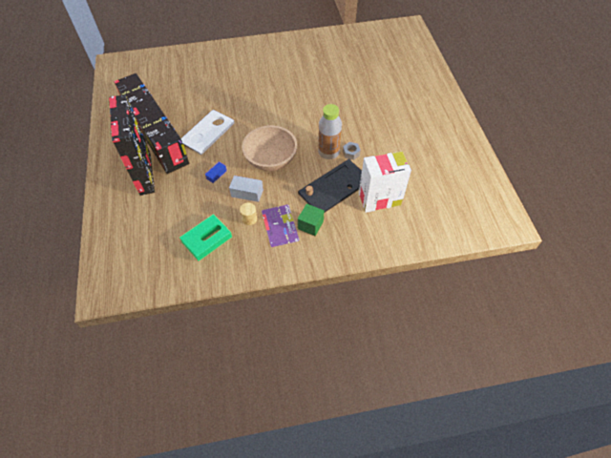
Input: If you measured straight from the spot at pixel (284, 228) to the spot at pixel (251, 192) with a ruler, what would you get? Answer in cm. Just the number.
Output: 9.4
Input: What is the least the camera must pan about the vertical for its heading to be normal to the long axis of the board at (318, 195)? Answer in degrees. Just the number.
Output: 39
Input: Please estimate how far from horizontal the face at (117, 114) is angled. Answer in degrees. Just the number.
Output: 0
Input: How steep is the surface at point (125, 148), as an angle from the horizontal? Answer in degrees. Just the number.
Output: 90
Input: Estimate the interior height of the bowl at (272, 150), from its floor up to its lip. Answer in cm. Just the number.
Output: 3.8
